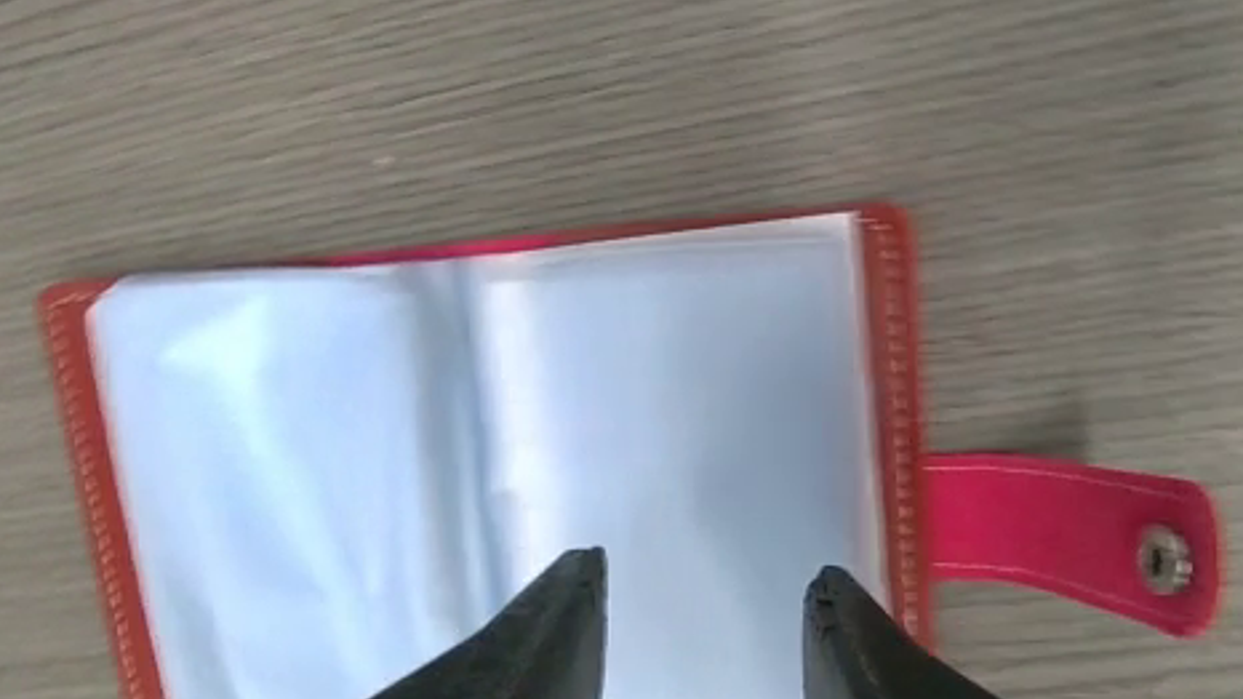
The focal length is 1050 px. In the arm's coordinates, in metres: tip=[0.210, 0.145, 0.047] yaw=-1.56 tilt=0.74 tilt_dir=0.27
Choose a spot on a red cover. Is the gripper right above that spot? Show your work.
Red cover: at (1044, 524)
Spot straight below the gripper: (738, 545)
Error right in the picture ≈ 0.048 m
Error up in the picture ≈ 0.007 m
Picture right, in the arm's axes = (cos(yaw), sin(yaw)) = (cos(-1.56), sin(-1.56)) = (0.011, -1.000)
Picture up, in the arm's axes = (-sin(yaw), cos(yaw)) = (1.000, 0.011)
Move = error right × picture right + error up × picture up = 0.048 × (0.011, -1.000) + 0.007 × (1.000, 0.011) = (0.008, -0.048) m
New position = tip + move = (0.210, 0.145) + (0.008, -0.048) = (0.218, 0.097) m
Distance to move = √(0.008² + (-0.048)²) = 0.049 m
Lined up (within 0.02 m)? 0.049 ≥ 0.02, so no
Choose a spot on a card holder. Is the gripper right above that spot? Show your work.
Card holder: at (332, 457)
Spot straight below the gripper: (738, 545)
Error right in the picture ≈ -0.073 m
Error up in the picture ≈ 0.013 m
Picture right, in the arm's axes = (cos(yaw), sin(yaw)) = (cos(-1.56), sin(-1.56)) = (0.011, -1.000)
Picture up, in the arm's axes = (-sin(yaw), cos(yaw)) = (1.000, 0.011)
Move = error right × picture right + error up × picture up = -0.073 × (0.011, -1.000) + 0.013 × (1.000, 0.011) = (0.012, 0.073) m
New position = tip + move = (0.210, 0.145) + (0.012, 0.073) = (0.222, 0.218) m
Distance to move = √(0.012² + 0.073²) = 0.074 m
Lined up (within 0.02 m)? 0.074 ≥ 0.02, so no
